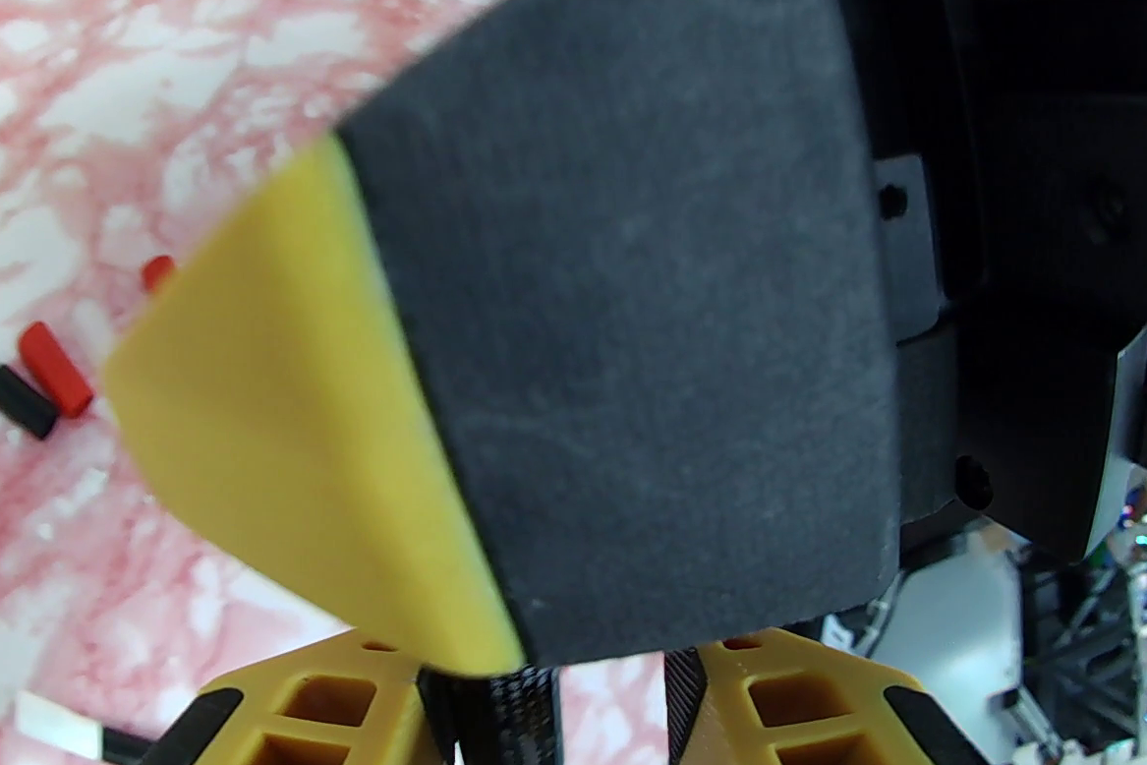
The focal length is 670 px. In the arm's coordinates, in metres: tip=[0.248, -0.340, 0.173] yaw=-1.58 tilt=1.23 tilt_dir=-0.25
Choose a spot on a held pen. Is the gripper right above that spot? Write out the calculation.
Held pen: at (515, 745)
Where the gripper would land: (524, 613)
Gap right in the picture ~ -0.003 m
Gap up in the picture ~ -0.021 m
Picture right, in the arm's axes = (cos(yaw), sin(yaw)) = (cos(-1.58), sin(-1.58)) = (-0.009, -1.000)
Picture up, in the arm's axes = (-sin(yaw), cos(yaw)) = (1.000, -0.009)
Move = gap right * picture right + gap up * picture up = -0.003 * (-0.009, -1.000) + (-0.021) * (1.000, -0.009) = (-0.021, 0.003) m
Target = tip + move = (0.248, -0.340) + (-0.021, 0.003) = (0.227, -0.337) m
Distance to move = sqrt((-0.021)**2 + 0.003**2) = 0.021 m
Lined up (within 0.02 m)? 0.021 >= 0.02, so no
